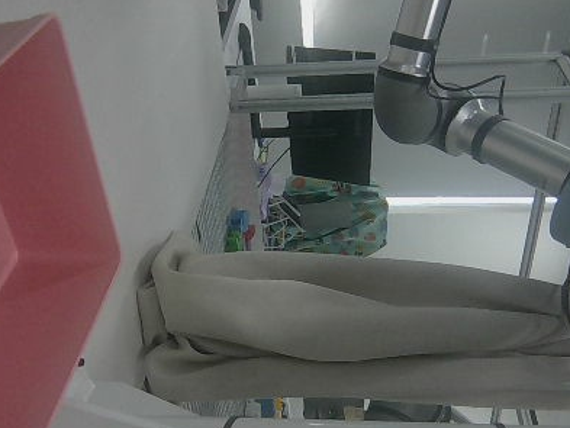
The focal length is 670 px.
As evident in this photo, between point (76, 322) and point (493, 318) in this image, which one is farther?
point (493, 318)

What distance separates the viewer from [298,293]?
0.99 metres

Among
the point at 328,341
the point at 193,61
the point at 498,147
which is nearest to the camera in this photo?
the point at 328,341

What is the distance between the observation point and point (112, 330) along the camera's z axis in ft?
2.88

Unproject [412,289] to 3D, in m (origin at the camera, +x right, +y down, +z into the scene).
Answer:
(0.198, 0.117, 1.040)

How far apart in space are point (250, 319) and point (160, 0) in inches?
22.19

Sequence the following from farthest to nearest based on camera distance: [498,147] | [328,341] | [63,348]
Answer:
[498,147], [328,341], [63,348]

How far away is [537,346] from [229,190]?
950 millimetres

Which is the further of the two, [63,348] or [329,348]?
[329,348]

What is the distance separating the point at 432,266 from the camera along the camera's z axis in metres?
1.06

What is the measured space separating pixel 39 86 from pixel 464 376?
725 mm

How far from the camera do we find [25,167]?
57.5 centimetres

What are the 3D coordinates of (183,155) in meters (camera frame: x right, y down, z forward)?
(-0.194, -0.111, 1.277)

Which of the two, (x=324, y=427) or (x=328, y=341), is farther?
(x=328, y=341)

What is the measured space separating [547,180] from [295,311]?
493mm

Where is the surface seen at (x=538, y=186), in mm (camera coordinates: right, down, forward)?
(434, -46, 1166)

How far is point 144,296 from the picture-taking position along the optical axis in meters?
0.99

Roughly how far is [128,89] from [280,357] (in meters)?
0.45

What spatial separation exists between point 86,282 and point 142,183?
43.5 centimetres

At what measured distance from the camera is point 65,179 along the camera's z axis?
0.58 metres

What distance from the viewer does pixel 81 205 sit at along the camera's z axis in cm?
59.4

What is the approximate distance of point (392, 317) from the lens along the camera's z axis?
0.98m

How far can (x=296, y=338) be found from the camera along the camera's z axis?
37.95 inches
